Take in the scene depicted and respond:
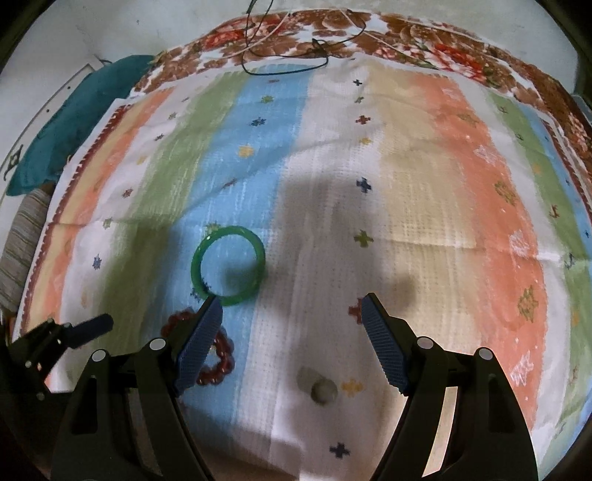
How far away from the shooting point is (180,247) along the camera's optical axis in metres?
0.214

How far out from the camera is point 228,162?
0.837ft

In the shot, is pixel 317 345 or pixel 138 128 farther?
pixel 138 128

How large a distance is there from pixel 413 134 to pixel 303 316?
0.816ft

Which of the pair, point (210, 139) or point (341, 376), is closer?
point (341, 376)

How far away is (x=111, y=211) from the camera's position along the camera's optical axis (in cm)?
25.8

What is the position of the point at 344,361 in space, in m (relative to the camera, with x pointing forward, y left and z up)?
(0.148, -0.036, -0.088)

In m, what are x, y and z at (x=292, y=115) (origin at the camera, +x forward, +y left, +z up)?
(0.277, 0.005, 0.172)

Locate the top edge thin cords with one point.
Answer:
(289, 56)

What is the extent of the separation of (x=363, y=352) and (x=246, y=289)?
4.19 inches

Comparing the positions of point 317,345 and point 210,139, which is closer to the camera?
point 317,345

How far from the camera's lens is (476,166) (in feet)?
0.672

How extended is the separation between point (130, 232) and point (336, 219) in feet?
0.812

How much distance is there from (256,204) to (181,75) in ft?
1.814

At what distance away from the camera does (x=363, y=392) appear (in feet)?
0.443

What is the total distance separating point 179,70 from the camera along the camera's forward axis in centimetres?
45.6

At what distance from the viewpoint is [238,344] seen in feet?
0.544

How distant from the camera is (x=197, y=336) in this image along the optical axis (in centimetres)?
8.2
